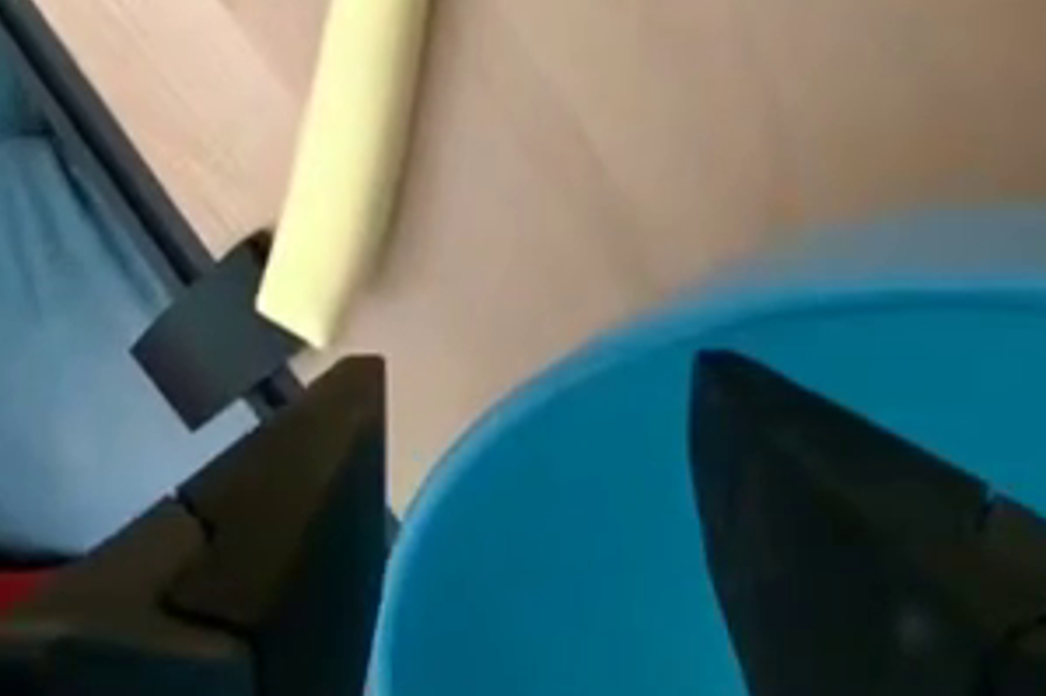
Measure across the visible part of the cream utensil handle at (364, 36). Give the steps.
True size ≈ 1.7 cm
Edge pixels: (326, 27), (421, 50)
Size in the image = sqrt((421 - 326)^2 + (50 - 27)^2) = 98 px
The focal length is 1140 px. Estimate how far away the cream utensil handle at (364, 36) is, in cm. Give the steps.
Depth = focal length * true size / size in the image = 1140 * 1.7 / 98 = 19.8 cm
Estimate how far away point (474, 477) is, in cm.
13.5
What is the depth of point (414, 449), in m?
0.23
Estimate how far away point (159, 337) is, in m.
0.26
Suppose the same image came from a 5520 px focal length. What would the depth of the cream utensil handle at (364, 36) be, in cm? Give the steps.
Depth = focal length * true size / size in the image = 5520 * 1.7 / 98 = 95.8 cm
